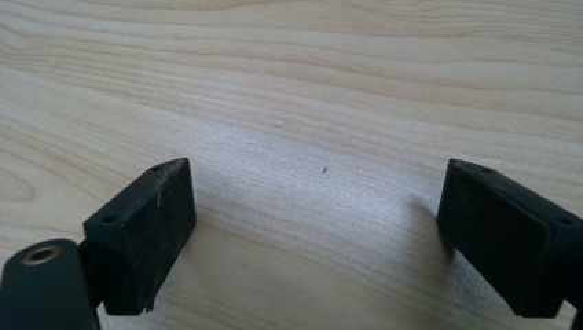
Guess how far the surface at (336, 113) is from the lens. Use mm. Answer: approximately 120 mm
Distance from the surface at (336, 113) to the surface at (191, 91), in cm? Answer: approximately 6.1 cm
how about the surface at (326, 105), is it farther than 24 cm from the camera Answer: no
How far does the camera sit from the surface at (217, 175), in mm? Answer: approximately 107 mm
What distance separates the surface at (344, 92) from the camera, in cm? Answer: approximately 12.4 cm
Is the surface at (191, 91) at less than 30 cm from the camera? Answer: yes
